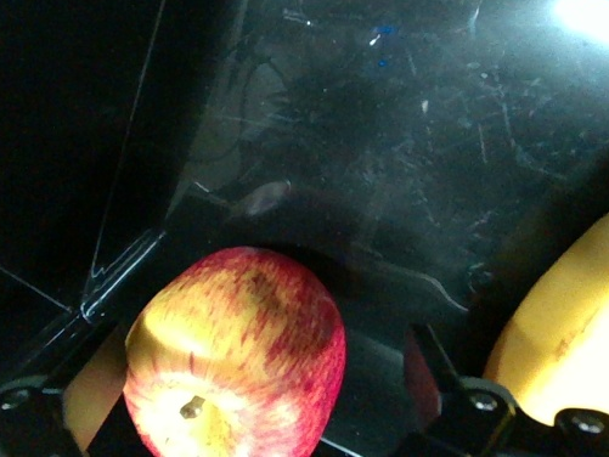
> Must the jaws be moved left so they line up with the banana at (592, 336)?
No
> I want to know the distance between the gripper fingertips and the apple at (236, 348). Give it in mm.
The fingertips are 32 mm from the apple at (236, 348).
